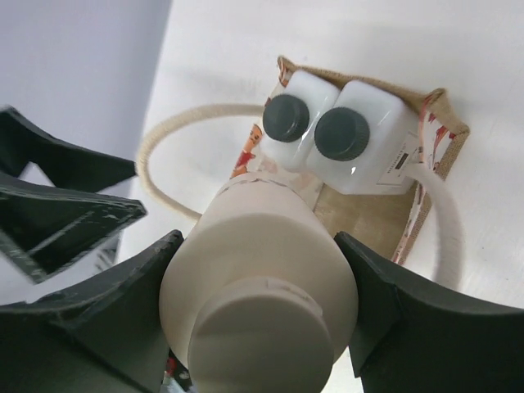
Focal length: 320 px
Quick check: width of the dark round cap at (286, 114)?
3.6 cm.
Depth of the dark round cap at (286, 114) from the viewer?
23.8 cm.
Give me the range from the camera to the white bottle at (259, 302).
7.7 cm.
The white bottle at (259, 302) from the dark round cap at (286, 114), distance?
18.4 cm.
